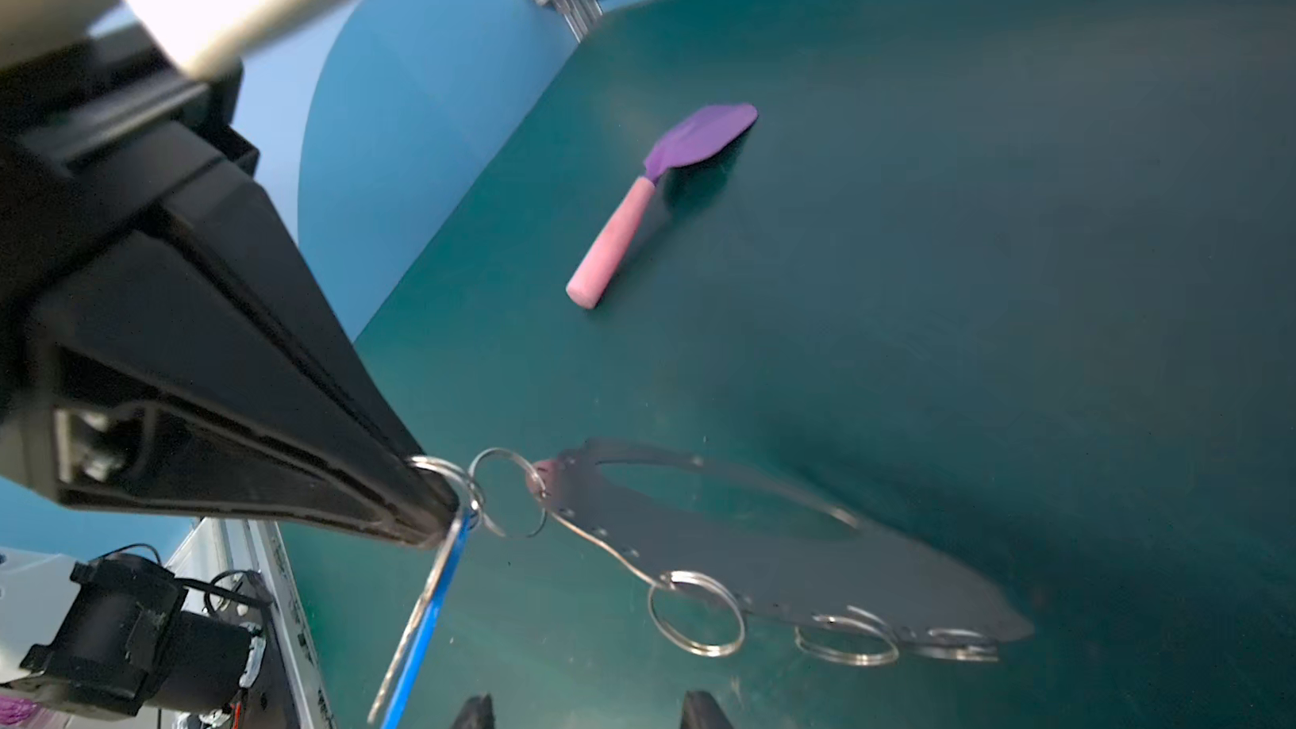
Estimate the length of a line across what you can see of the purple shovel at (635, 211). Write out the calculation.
Actual size ≈ 19.7 cm
Opposite edges: (567, 291), (728, 105)
Apparent size = √((728 − 567)² + (291 − 105)²) = 246 px
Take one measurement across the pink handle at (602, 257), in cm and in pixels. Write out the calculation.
Actual size ≈ 10.4 cm
Opposite edges: (577, 303), (646, 179)
Apparent size = √((646 − 577)² + (303 − 179)²) = 142 px
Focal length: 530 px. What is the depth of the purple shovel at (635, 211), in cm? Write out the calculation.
Depth = focal length × actual size / apparent size = 530 × 19.7 / 246 = 42.4 cm
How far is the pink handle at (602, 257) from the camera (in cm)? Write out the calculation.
Depth = focal length × actual size / apparent size = 530 × 10.4 / 142 = 38.8 cm
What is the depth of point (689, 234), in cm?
39.3
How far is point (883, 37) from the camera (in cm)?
37.8
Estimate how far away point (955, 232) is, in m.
0.274
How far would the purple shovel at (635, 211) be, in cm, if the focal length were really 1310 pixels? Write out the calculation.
Depth = focal length × actual size / apparent size = 1310 × 19.7 / 246 = 104.9 cm
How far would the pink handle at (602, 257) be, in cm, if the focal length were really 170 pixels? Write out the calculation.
Depth = focal length × actual size / apparent size = 170 × 10.4 / 142 = 12.5 cm
